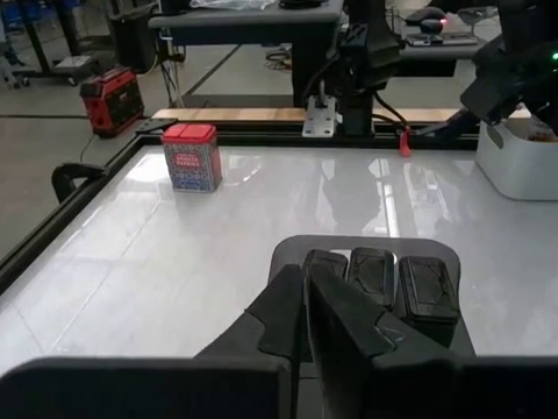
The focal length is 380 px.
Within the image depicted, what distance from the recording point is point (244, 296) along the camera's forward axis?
365 mm

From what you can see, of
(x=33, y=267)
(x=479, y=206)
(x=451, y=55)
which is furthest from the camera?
(x=451, y=55)

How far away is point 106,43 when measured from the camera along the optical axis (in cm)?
422.1

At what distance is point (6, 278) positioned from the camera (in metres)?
0.384

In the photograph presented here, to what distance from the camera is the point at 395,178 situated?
0.528 metres

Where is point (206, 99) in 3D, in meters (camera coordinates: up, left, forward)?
(0.910, 0.603, 3.116)

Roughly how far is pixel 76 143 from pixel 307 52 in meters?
2.361

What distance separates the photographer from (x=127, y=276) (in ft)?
1.296

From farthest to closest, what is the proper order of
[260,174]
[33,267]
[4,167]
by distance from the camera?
[4,167] → [260,174] → [33,267]

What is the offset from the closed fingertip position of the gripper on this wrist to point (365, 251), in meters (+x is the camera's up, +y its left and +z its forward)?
(-0.011, -0.057, 0.170)

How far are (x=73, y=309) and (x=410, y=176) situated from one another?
1.461ft

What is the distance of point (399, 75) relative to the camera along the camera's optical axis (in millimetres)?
897

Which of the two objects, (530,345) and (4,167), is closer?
(530,345)

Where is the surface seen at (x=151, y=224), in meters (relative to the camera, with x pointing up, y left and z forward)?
(-0.018, 0.159, 0.467)

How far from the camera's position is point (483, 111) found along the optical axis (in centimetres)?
44.4

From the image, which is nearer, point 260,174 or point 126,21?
point 260,174

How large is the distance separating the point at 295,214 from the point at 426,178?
19.6cm

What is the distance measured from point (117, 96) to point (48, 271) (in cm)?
269.2

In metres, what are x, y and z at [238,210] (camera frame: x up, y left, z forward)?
(-0.001, 0.052, 0.484)

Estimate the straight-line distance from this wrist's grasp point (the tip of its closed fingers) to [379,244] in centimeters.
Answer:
19.3

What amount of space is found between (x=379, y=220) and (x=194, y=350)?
25.8 cm

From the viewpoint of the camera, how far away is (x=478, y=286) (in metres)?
0.363

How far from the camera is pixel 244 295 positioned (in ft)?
1.203

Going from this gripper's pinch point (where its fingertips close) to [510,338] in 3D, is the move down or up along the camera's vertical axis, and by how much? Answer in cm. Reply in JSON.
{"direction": "down", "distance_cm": 8.7}

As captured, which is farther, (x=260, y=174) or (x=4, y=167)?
(x=4, y=167)

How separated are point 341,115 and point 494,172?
23.7 centimetres

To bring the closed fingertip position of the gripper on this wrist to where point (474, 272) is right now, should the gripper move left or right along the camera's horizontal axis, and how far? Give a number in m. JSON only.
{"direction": "right", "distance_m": 0.187}
